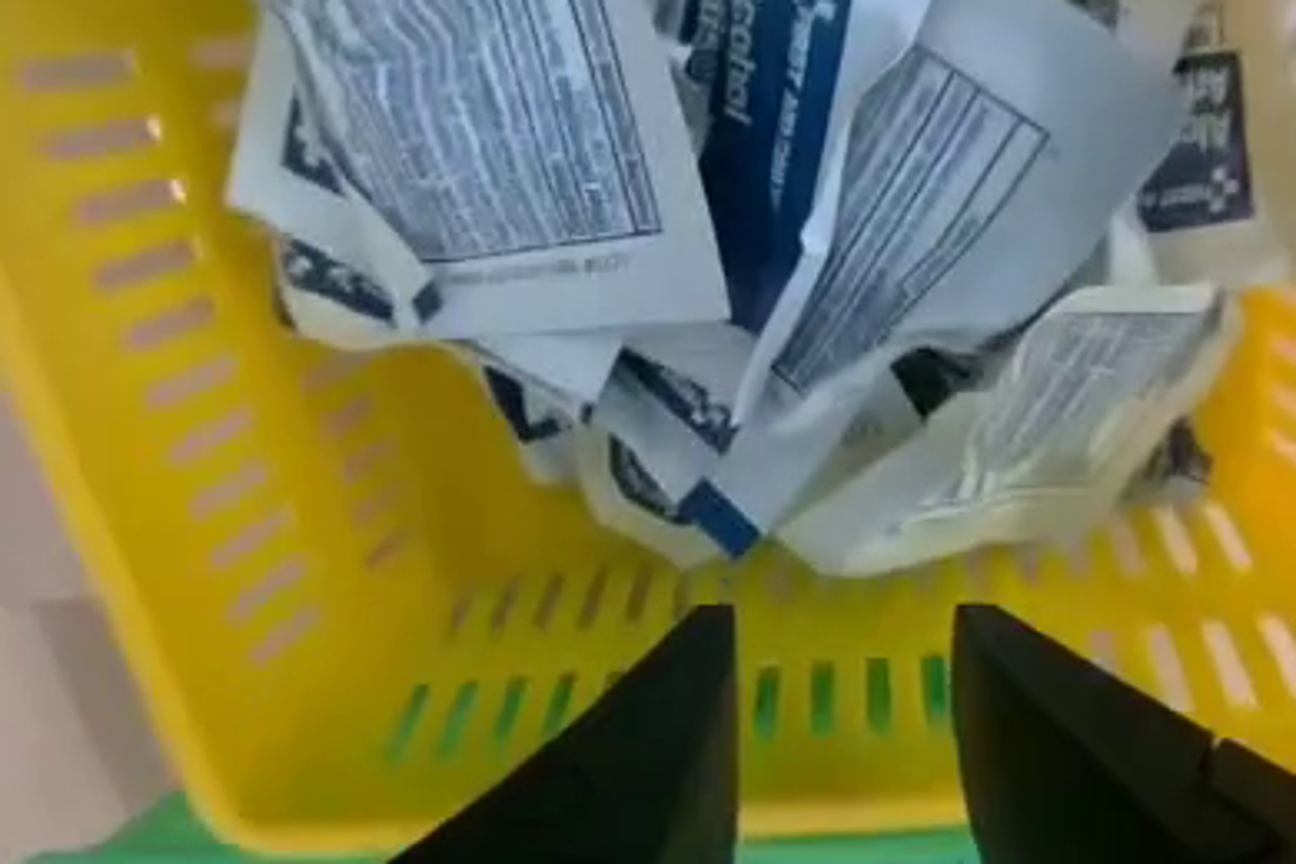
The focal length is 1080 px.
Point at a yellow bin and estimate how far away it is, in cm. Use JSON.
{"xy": [377, 603], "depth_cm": 15.7}
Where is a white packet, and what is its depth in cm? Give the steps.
Location: (1011, 473)
Edge pixels: (884, 570), (1221, 295)
Apparent size = √((1221 - 884)² + (570 - 295)²) = 435 px
Real size ≈ 5.1 cm
Distance = focal length · real size / apparent size = 1080 · 5.1 / 435 = 12.7 cm
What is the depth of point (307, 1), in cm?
9.9
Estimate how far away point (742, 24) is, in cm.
9.4
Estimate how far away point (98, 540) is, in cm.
11.7
